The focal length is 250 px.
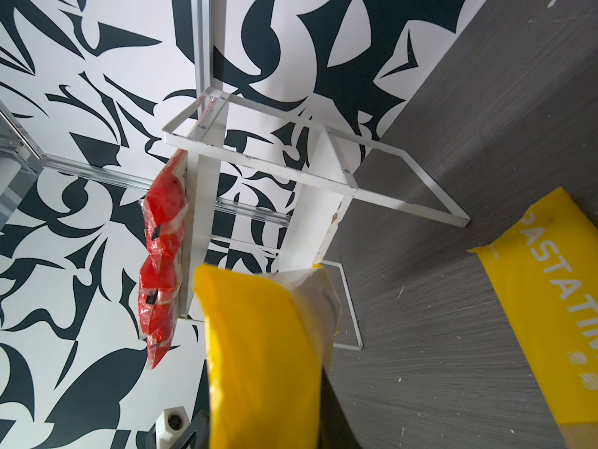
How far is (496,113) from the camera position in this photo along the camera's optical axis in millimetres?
316

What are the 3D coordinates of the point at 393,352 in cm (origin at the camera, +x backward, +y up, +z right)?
(-39.7, -18.6, 14.4)

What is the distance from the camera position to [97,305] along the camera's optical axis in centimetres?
67.2

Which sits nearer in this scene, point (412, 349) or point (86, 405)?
point (412, 349)

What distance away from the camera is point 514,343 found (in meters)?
0.247

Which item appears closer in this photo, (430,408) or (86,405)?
(430,408)

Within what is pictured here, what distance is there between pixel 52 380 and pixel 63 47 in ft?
2.352

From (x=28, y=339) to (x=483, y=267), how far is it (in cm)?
97.0

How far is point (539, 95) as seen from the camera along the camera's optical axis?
0.274m

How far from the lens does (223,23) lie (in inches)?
17.67

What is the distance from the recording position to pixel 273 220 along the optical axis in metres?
0.948

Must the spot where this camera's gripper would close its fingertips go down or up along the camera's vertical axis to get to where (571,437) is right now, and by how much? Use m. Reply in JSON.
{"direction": "down", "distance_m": 0.085}

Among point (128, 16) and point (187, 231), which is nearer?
point (187, 231)

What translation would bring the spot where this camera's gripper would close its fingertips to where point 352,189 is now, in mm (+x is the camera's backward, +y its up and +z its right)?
(-184, 87, 64)

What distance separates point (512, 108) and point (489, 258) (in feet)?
0.541

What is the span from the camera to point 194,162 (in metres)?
0.253

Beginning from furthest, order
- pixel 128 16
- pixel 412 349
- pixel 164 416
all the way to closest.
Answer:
pixel 128 16
pixel 412 349
pixel 164 416

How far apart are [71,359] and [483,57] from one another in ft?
3.340

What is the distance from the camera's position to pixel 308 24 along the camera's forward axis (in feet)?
1.462

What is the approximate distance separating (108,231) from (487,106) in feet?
3.137

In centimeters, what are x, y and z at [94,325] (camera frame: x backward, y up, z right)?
(-65.1, -25.8, -56.0)

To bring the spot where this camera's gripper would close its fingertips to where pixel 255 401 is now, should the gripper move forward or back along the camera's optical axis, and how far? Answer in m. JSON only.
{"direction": "back", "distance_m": 0.044}

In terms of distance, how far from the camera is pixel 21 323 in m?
0.601

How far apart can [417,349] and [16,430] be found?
868 millimetres

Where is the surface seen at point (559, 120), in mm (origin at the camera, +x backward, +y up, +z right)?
(-252, 91, 242)

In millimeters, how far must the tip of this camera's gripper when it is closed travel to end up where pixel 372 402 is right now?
415

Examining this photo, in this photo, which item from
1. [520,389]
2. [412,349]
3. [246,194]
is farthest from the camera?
[246,194]
